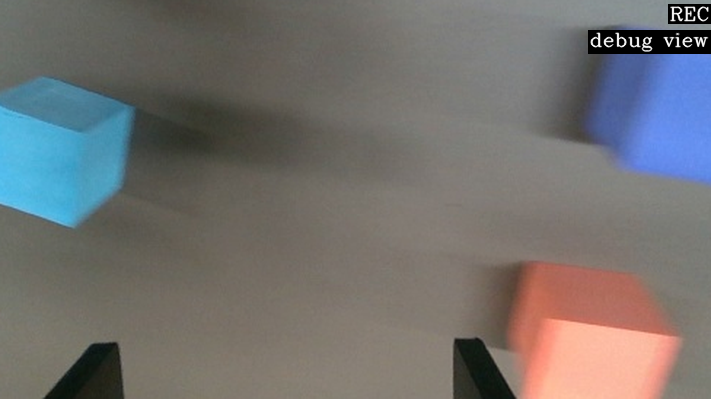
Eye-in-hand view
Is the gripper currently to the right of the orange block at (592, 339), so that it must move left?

Nope.

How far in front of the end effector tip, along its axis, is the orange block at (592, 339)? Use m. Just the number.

0.129

